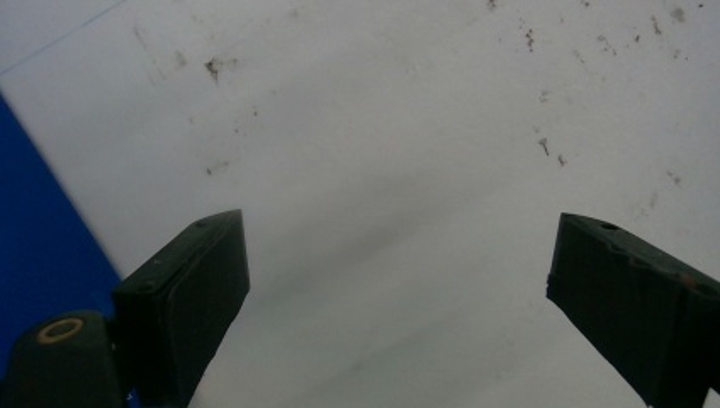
the spot at pixel x=583, y=381 distance to camera = 17 centimeters
the spot at pixel x=629, y=38 z-depth = 15 centimeters
camera depth of the spot at pixel x=133, y=220 = 16 centimeters
the spot at pixel x=104, y=296 depth value = 15 centimeters
the spot at pixel x=111, y=72 observed depth = 15 centimeters
straight-line distance the spot at pixel x=133, y=220 to the spot at pixel x=111, y=72 = 6 centimeters
